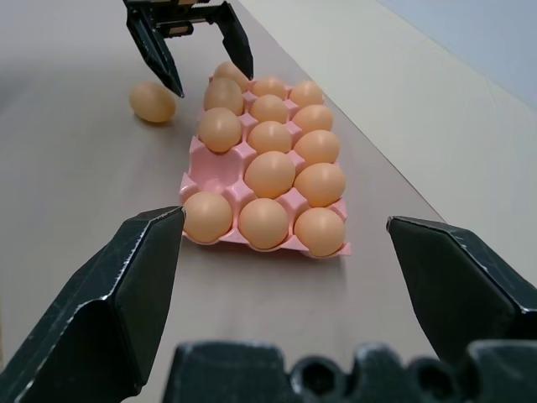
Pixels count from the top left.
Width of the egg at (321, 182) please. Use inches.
I'd say 1.6 in.
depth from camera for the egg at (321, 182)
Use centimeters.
I'd say 27.3 cm.
